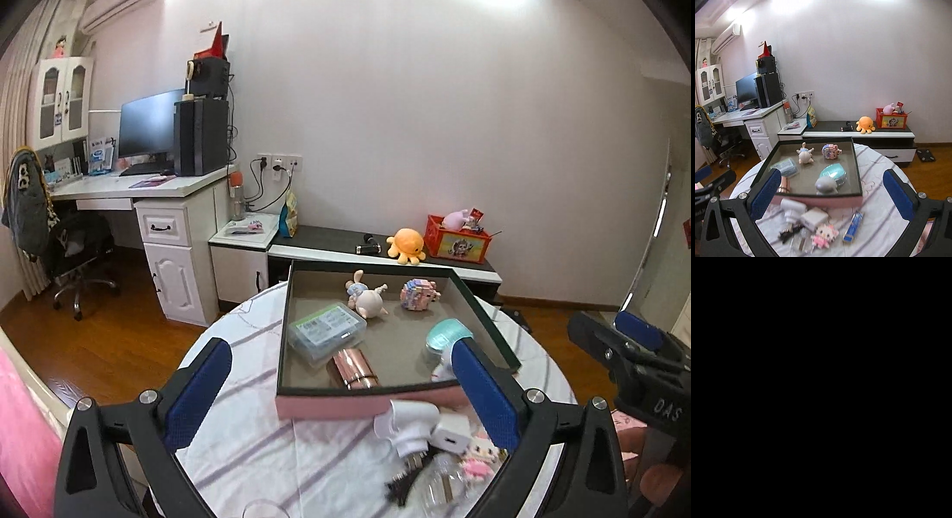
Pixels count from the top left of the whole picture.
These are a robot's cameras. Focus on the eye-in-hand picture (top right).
What's the camera's distance to the red crate @ (892,118), in cm? Format: JSON
Answer:
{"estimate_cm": 116.3}
From where the camera stands, is the blue tube @ (853,226) or the orange plush octopus @ (865,122) closer? Format: JSON
Answer:
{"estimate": "blue tube"}
Estimate the distance from the camera to the low cabinet @ (873,134). (Unit: cm) Format: JSON
Answer:
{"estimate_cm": 113.4}
